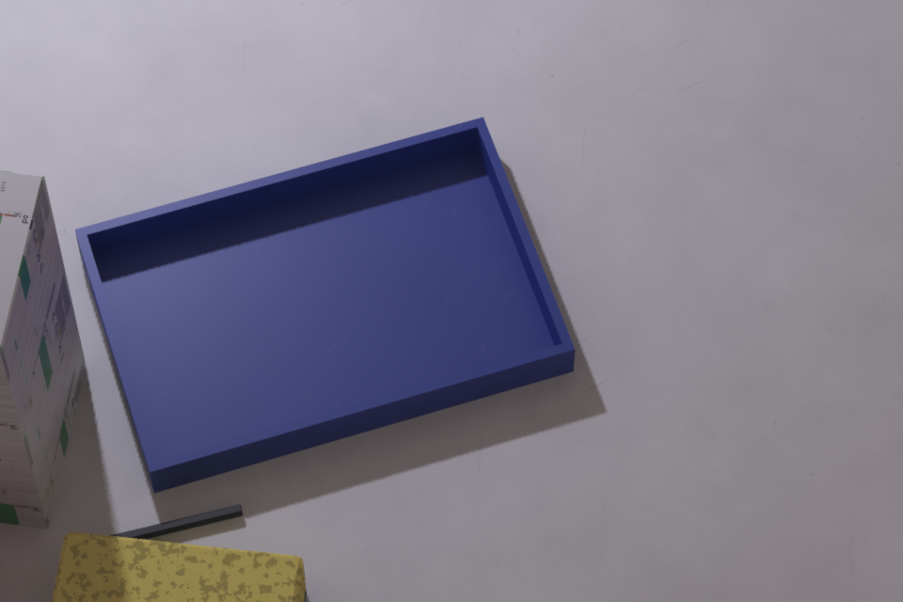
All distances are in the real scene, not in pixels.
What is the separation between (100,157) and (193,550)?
238mm

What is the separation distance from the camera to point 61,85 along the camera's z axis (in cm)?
152.3

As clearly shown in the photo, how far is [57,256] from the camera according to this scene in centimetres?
134.7

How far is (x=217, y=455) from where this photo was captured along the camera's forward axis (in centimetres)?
140.0

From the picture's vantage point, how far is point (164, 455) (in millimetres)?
1418

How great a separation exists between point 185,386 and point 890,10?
0.407 metres

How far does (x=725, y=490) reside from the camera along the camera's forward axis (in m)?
1.412

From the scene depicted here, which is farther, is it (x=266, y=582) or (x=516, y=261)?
(x=516, y=261)

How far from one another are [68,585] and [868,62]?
484mm

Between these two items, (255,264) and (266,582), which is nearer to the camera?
(266,582)

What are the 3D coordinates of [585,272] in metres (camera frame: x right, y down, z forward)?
(0.064, -0.014, 1.469)

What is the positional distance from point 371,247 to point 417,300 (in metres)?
0.037

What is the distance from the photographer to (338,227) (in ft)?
4.850

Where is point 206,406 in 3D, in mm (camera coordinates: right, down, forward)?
(-114, 49, 1430)

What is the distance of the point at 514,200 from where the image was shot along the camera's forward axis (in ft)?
4.801

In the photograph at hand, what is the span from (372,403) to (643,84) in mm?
233

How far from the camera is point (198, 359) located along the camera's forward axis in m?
1.443

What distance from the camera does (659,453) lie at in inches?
55.96

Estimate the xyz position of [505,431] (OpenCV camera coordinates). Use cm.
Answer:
(2.5, 6.1, 142.7)

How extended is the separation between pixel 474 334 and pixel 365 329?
0.170 ft
